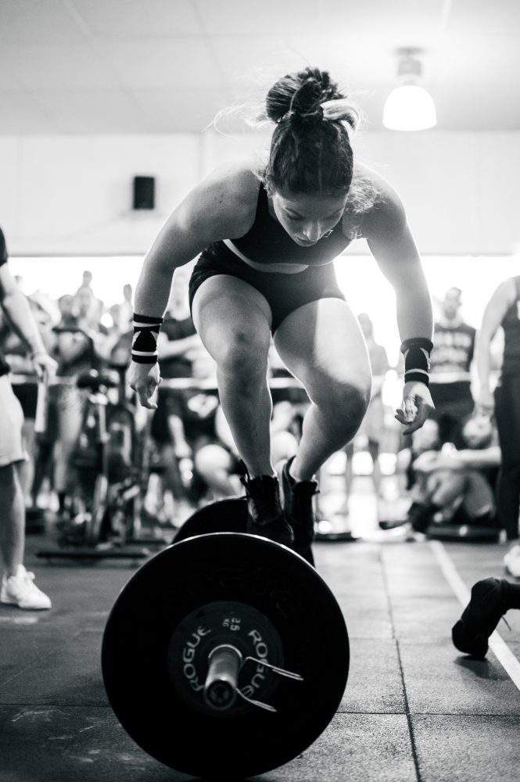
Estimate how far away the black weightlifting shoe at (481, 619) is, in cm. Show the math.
Edges: (505, 580), (468, 656)
True size across the line of sight ≈ 22.3 cm
Size in the image = √((505 − 468)² + (656 − 580)²) = 85 px
Focal length ≈ 880 px
Depth = focal length × true size / size in the image = 880 × 22.3 / 85 = 230.9 cm
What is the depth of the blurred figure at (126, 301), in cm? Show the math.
Edges: (127, 283), (125, 324)
True size across the line of sight ≈ 32.7 cm
Size in the image = √((127 − 125)² + (324 − 283)²) = 41 px
Depth = focal length × true size / size in the image = 880 × 32.7 / 41 = 701.9 cm
